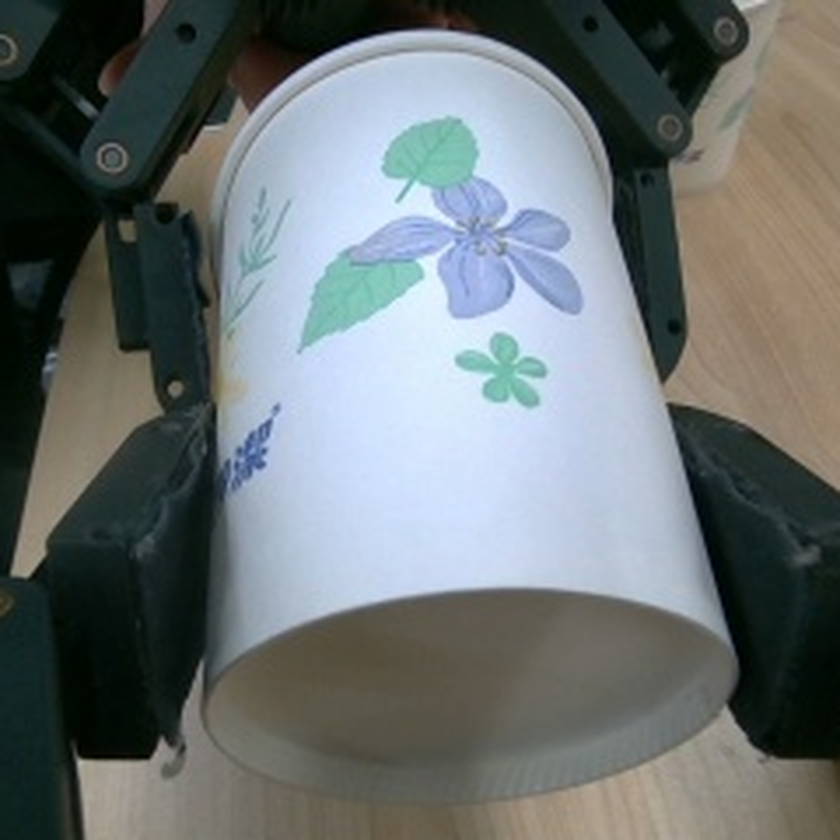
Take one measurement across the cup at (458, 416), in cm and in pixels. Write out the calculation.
Physical size: about 5.1 cm
Edge pixels: (218, 416), (666, 416)
Size in the image = 666 - 218 = 448 px
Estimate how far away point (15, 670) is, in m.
0.060
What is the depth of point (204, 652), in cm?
8.1
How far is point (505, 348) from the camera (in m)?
0.077
